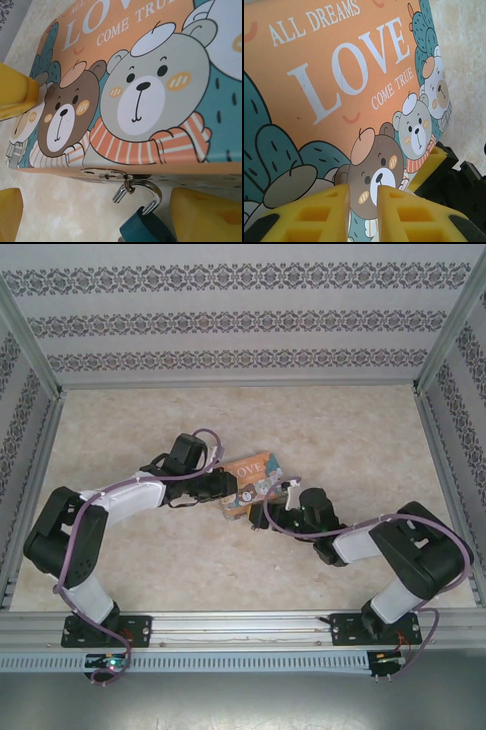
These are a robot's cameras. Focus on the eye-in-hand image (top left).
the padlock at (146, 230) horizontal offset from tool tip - right by 1.0 inches
